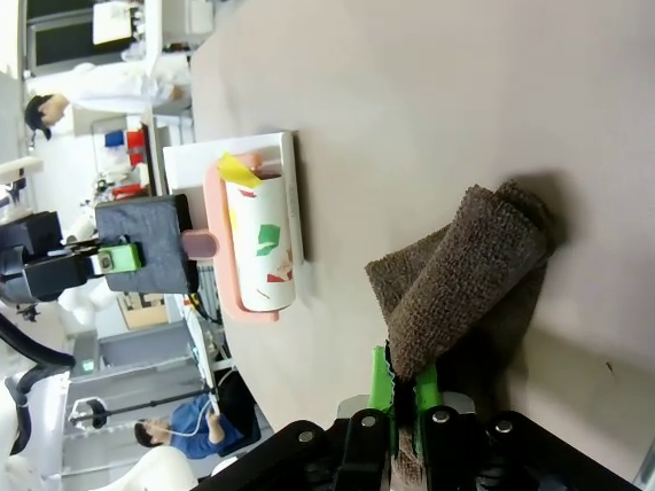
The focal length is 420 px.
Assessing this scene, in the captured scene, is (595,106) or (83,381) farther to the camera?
(83,381)

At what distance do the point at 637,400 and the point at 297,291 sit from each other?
0.980 ft

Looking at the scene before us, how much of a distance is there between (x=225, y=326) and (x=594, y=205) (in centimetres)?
77.3

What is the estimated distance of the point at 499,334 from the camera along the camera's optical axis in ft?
0.532

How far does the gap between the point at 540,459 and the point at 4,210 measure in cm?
44.4

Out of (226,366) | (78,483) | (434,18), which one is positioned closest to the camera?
(434,18)

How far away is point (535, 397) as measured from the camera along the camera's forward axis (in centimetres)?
14.7

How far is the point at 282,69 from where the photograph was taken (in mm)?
311

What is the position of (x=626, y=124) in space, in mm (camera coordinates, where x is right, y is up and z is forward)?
(88, 36, 97)

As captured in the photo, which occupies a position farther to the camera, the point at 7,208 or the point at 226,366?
the point at 226,366

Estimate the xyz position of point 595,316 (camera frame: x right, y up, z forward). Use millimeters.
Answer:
(90, -23, 119)

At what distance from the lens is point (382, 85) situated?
20.4 cm

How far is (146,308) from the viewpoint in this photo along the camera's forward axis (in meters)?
2.805

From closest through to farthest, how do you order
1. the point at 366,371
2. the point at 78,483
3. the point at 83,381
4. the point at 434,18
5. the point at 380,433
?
1. the point at 380,433
2. the point at 434,18
3. the point at 366,371
4. the point at 78,483
5. the point at 83,381

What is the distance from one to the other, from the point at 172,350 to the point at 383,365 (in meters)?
5.837

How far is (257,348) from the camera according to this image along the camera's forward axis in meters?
0.578

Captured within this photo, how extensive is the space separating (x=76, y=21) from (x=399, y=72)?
640.0cm

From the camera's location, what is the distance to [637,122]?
9.4 cm

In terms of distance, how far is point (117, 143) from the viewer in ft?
16.551

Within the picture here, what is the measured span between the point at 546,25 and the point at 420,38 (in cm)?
6.8

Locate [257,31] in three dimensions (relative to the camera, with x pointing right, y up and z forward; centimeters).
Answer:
(-6.4, 19.7, 34.8)

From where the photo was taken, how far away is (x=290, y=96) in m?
0.308

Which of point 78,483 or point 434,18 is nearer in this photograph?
point 434,18
